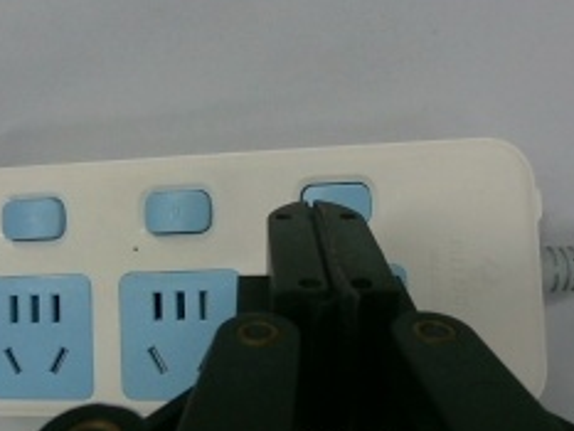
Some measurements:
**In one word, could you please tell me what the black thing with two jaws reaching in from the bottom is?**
Gripper

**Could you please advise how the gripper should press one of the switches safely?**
Keep the jaws closed and press gently on the switch, staying clear of the socket holes.

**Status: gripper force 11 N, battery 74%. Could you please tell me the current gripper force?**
11 N

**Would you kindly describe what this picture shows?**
A dark two-fingered gripper is held over a white device with light blue switches and sockets, resting on a plain grey surface.

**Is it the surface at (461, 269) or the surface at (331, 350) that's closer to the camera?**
The surface at (331, 350).

